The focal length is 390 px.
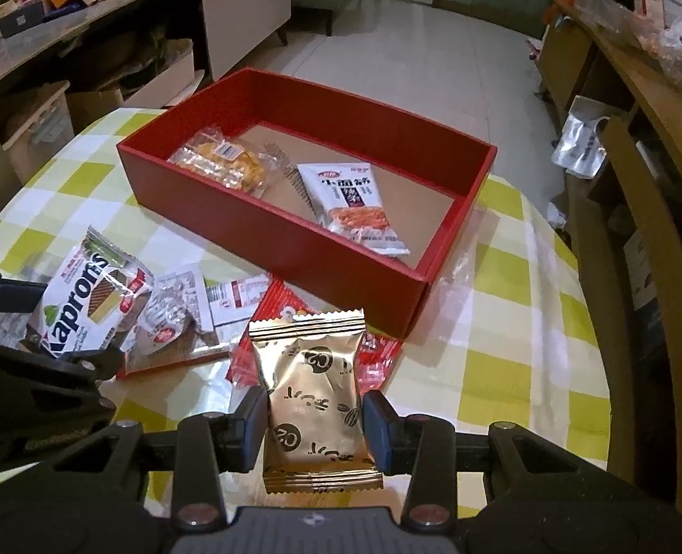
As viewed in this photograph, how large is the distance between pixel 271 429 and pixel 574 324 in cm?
30.5

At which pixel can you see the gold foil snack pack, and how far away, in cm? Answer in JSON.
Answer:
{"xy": [315, 398], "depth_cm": 14.0}

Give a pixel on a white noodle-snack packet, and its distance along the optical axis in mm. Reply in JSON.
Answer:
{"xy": [355, 203], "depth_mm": 313}

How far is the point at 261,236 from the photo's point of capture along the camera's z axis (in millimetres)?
270

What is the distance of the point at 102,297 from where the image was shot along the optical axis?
0.179 m

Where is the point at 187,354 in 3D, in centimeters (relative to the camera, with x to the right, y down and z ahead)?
(-10.2, 5.1, 24.4)

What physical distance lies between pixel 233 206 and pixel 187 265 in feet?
0.240

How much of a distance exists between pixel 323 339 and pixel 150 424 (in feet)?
0.503

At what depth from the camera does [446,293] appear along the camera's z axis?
0.299 meters

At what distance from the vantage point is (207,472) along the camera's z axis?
0.210 ft

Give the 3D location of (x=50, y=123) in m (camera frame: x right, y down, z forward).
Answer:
(-0.426, -0.243, 0.437)

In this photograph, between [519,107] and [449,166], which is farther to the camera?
[519,107]

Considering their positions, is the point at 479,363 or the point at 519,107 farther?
the point at 519,107

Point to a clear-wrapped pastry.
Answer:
[225,158]

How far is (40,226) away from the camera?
0.315 meters

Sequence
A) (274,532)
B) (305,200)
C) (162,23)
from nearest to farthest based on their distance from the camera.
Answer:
1. (274,532)
2. (305,200)
3. (162,23)

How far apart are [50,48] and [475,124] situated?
38.61 inches

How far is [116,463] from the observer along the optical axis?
0.200ft

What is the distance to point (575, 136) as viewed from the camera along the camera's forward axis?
0.696 metres

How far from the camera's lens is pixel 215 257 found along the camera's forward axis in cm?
30.5
